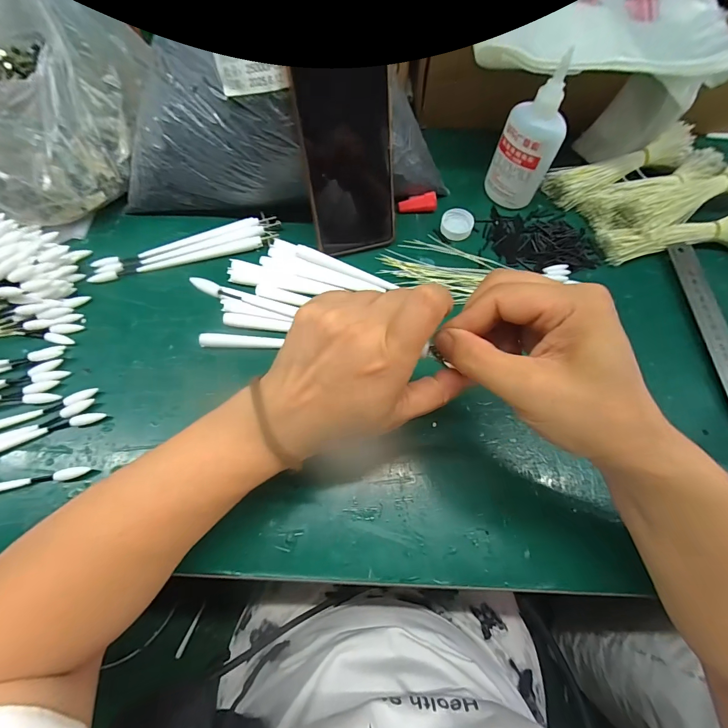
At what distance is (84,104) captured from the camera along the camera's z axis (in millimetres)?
333

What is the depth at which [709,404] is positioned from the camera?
0.992 feet

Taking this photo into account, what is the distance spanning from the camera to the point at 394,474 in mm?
271

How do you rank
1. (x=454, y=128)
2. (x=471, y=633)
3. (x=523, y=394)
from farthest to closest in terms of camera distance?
(x=454, y=128) → (x=471, y=633) → (x=523, y=394)

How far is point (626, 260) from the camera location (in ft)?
1.166

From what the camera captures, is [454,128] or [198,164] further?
[454,128]

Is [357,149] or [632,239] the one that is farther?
[357,149]

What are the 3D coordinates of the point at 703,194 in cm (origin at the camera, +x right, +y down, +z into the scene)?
(34.1, -17.0, 35.8)

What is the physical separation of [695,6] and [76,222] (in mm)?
617

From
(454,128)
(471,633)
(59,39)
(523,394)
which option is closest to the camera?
(523,394)

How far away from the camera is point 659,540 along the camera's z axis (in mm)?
188

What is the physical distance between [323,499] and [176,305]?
22.1cm

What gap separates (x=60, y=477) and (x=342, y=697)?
276mm

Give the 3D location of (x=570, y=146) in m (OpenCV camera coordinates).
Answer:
(0.259, -0.273, 0.448)

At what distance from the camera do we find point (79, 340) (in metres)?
0.311

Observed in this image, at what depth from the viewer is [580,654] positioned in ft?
2.413

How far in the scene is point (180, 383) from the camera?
29.8 cm

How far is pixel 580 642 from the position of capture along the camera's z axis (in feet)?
2.443

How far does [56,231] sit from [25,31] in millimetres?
190

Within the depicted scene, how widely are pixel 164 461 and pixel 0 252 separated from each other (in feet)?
0.887

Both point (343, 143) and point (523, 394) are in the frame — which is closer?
point (523, 394)

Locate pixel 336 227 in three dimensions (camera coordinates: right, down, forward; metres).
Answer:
(-0.056, -0.282, 0.738)

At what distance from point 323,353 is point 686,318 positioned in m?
0.361
